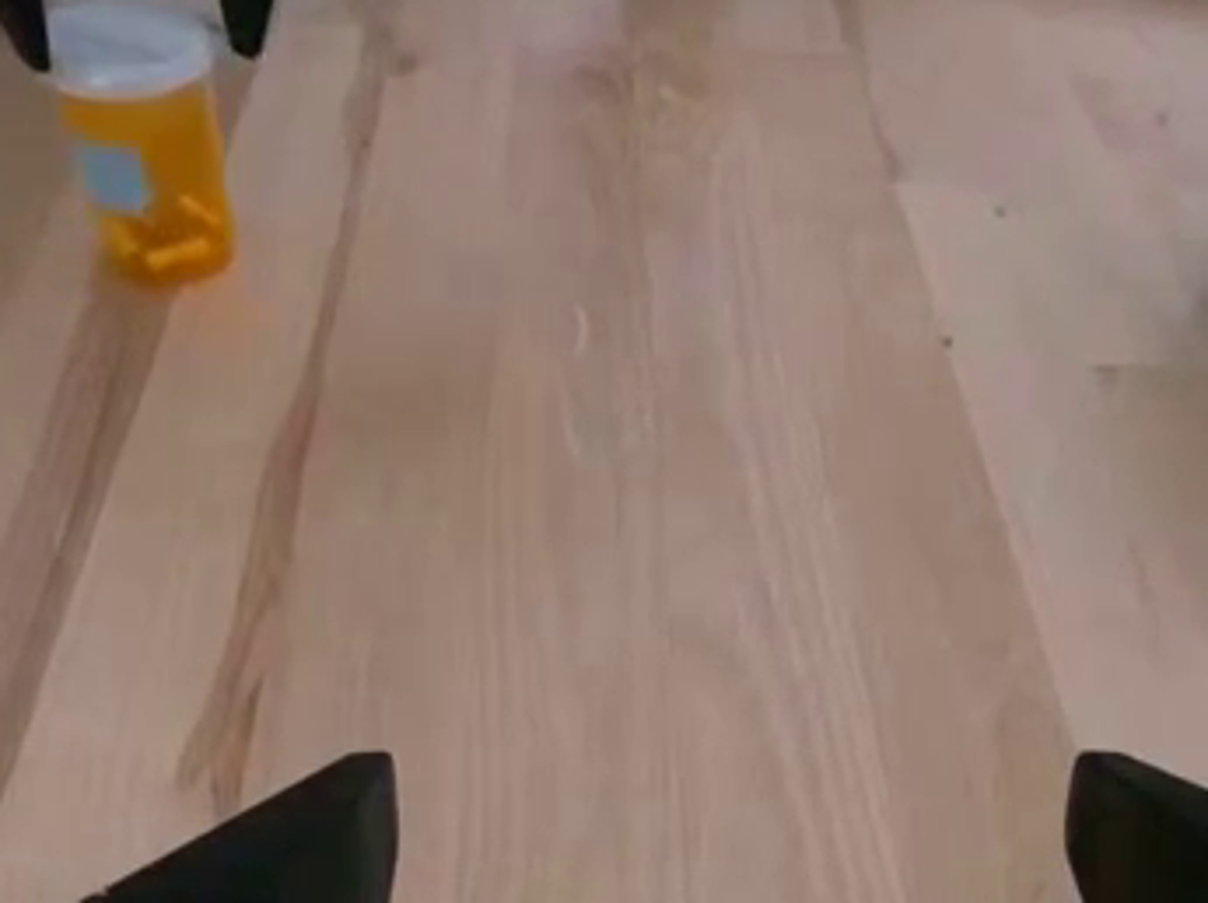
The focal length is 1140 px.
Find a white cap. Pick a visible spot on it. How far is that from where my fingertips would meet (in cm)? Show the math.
Where the fingertips would meet: at (734, 793), depth ≈ 10.9 cm
White cap: at (131, 50), depth ≈ 29.3 cm
Ahead = object depth - fingertip depth = 29.3 - 10.9 = 18.4 cm
Right of the fingertips ≈ -13.9 cm
Down from the fingertips ≈ -16.1 cm
Straight-line distance = √(ahead² + right² + down²) = √(18.4² + (-13.9)² + (-16.1)²) = 28.1 cm
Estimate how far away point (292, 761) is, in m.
0.242
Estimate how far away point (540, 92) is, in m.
0.428
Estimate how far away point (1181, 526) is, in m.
0.314
